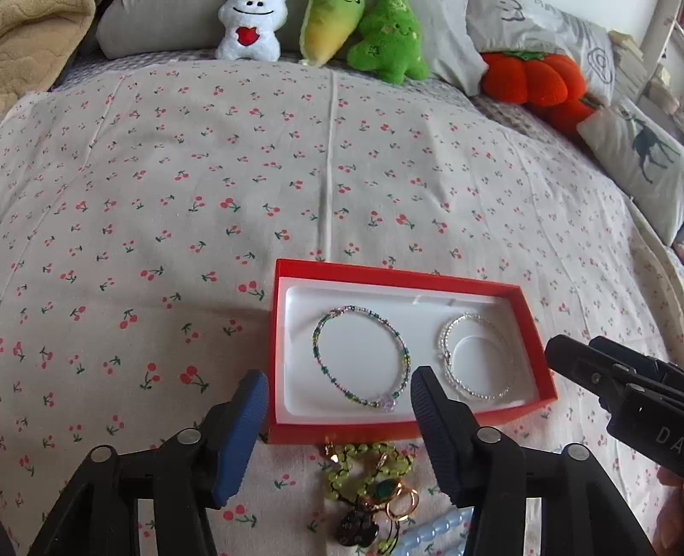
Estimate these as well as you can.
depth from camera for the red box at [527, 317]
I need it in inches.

8.0

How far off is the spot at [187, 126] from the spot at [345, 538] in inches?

16.0

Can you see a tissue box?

No

